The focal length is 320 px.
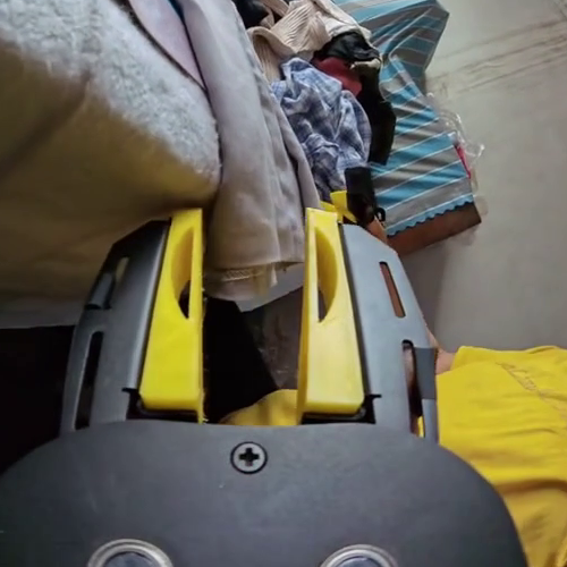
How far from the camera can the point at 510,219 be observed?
4.435 ft

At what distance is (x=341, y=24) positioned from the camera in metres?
0.759

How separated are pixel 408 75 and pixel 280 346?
1.208 meters

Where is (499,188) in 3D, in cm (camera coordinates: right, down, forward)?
(109.3, -40.7, 136.0)

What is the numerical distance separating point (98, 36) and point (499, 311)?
1726mm

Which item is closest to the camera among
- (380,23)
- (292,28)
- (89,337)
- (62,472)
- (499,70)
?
(62,472)

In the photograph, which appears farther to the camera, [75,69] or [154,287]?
[154,287]

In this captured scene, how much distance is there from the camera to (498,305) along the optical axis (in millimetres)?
1377

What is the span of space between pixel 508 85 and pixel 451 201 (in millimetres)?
1034

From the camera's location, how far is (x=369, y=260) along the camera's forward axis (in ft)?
0.326

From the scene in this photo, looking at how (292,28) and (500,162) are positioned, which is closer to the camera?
(292,28)

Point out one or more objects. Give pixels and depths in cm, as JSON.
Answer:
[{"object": "gray shirt", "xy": [222, 82], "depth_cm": 14.9}]

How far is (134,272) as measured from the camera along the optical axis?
86 mm

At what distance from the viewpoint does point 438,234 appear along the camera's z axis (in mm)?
1020

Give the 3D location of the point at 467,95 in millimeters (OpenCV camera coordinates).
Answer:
(1029, -927, 1366)

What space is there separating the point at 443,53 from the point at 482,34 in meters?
0.308

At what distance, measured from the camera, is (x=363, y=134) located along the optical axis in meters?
0.748

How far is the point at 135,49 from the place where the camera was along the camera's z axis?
8.3 centimetres
